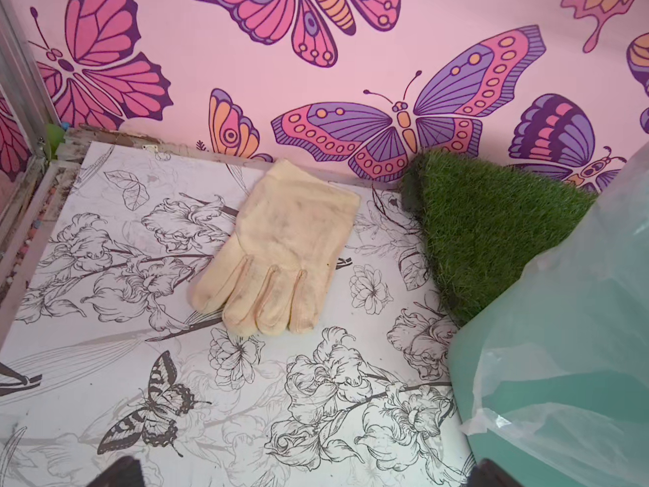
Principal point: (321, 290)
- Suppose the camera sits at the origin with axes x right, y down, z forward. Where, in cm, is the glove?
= -3.2, -4.4, 39.6
